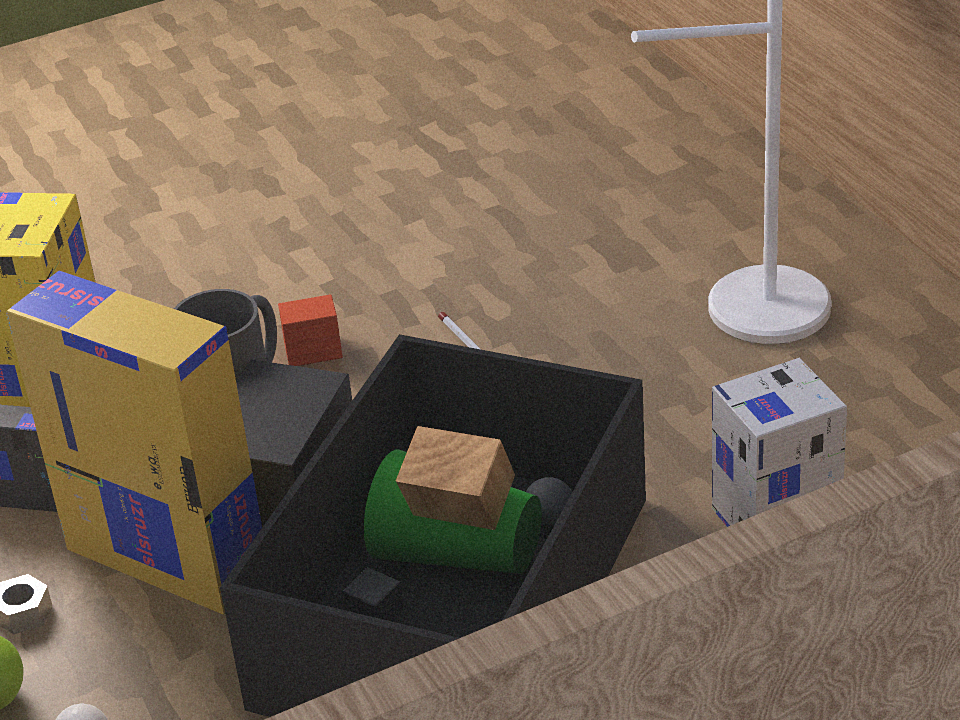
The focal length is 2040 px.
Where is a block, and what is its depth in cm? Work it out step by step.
Location: (456, 477)
Edge pixels: (401, 467), (510, 487)
Size in pixels = √((510 − 401)² + (487 − 467)²) = 111 px
Real size ≈ 8.2 cm
Distance from the camera = focal length × real size / size in pixels = 2040 × 8.2 / 111 = 150.7 cm
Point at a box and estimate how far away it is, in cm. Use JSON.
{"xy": [774, 439], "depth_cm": 147.3}
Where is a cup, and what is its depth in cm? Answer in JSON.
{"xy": [445, 537], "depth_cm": 149.8}
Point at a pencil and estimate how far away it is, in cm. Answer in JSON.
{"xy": [457, 330], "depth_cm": 178.8}
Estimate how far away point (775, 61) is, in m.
1.637
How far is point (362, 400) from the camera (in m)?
1.537
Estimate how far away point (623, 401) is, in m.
1.510
